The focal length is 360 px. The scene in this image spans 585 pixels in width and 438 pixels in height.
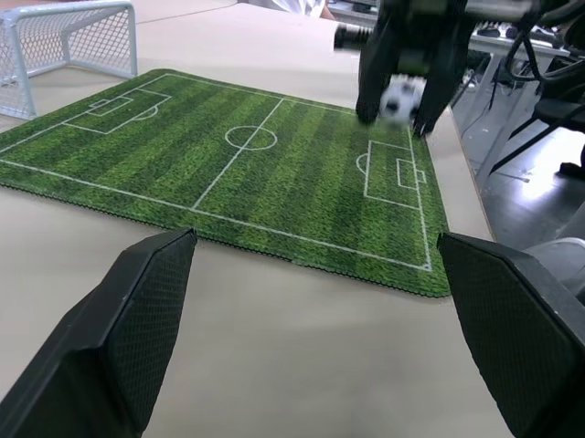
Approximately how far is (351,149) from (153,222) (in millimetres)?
143

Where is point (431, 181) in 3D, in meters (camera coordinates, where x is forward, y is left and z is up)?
(0.226, -0.088, 0.025)

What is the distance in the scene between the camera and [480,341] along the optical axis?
8.0 cm

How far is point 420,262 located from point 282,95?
0.210 meters

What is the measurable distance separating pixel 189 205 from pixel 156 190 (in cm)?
2.0

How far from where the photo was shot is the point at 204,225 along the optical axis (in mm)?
155

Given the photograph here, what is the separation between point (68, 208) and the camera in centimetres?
15.5

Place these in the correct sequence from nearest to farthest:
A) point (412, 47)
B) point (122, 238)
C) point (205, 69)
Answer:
point (122, 238)
point (412, 47)
point (205, 69)

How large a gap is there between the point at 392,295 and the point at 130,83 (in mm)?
258

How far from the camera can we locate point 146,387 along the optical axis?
0.221 feet

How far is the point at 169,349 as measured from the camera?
0.079m

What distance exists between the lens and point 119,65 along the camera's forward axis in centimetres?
29.7

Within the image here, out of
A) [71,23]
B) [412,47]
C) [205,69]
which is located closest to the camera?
[412,47]

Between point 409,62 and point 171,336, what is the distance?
18.9 cm

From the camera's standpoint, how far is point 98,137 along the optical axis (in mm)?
204

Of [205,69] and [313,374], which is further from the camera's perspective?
[205,69]

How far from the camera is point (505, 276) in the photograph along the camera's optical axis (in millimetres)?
72

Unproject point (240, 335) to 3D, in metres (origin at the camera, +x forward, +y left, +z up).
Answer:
(0.117, 0.017, -0.038)

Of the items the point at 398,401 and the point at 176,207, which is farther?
the point at 176,207

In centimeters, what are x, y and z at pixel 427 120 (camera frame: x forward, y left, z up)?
(21.0, -7.9, 5.9)

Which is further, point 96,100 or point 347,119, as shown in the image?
point 347,119

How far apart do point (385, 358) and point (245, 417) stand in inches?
1.93

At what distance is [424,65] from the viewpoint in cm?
19.9
